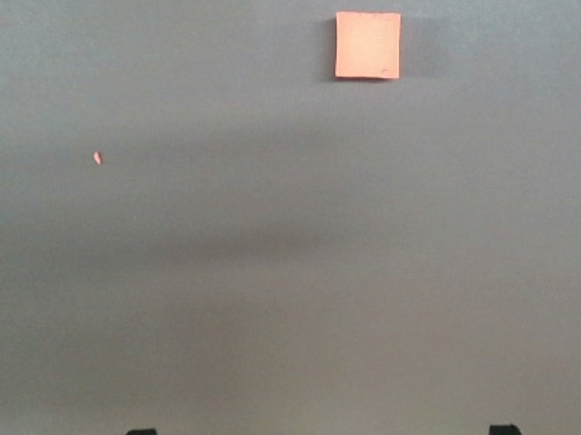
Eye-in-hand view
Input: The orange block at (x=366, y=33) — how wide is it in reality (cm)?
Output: About 5.9 cm.
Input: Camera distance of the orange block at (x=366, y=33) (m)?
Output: About 0.538 m.
